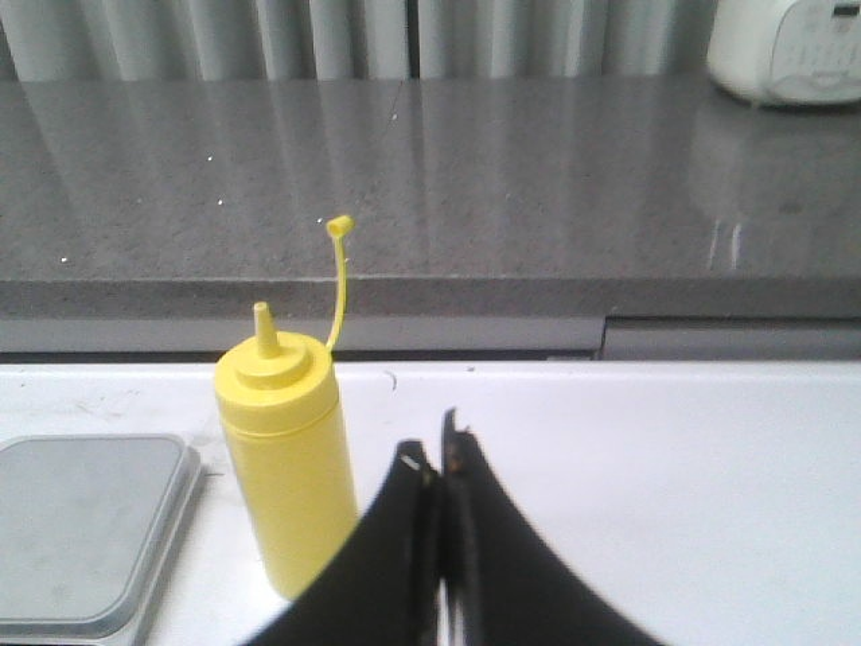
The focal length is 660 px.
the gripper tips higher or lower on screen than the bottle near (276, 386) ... Lower.
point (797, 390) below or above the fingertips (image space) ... Above.
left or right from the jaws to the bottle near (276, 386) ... Left.
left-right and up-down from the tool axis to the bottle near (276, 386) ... Left: 78 millimeters, down: 79 millimeters.
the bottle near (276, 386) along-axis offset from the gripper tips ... 191 millimeters.
